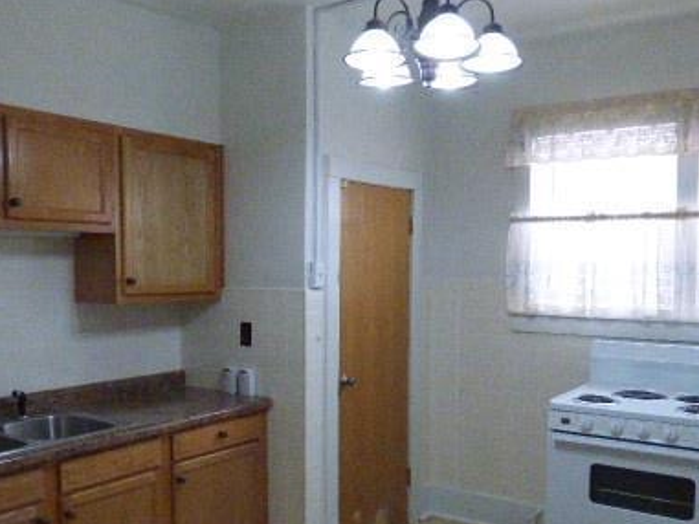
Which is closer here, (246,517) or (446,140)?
(246,517)

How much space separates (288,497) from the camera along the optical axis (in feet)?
11.2

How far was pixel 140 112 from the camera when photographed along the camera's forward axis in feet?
11.2

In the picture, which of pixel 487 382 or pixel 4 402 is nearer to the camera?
pixel 4 402

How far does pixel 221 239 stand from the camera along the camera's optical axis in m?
3.61

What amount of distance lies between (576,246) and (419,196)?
0.90 metres

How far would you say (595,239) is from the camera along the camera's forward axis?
3.79 metres

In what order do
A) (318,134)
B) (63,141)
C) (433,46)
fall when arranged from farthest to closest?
(318,134), (63,141), (433,46)

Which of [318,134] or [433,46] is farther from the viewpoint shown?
[318,134]

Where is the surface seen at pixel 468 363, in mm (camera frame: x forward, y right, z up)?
(4228, 669, -576)

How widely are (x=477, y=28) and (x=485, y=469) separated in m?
2.34

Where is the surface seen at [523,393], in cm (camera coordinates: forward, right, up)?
(406, 94, -71)

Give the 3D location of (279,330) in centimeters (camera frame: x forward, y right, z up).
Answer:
(345, -32, -32)

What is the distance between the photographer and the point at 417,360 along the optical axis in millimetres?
4248

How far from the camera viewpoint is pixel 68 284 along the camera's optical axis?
10.6 feet

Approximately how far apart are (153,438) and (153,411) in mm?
260

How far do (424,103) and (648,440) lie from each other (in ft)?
7.24

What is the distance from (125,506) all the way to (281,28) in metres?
2.19

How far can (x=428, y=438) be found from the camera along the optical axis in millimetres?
4360

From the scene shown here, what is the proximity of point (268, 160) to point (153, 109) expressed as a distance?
1.88 ft

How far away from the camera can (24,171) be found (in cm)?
278

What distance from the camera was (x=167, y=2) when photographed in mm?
3364

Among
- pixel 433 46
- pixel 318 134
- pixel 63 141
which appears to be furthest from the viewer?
pixel 318 134
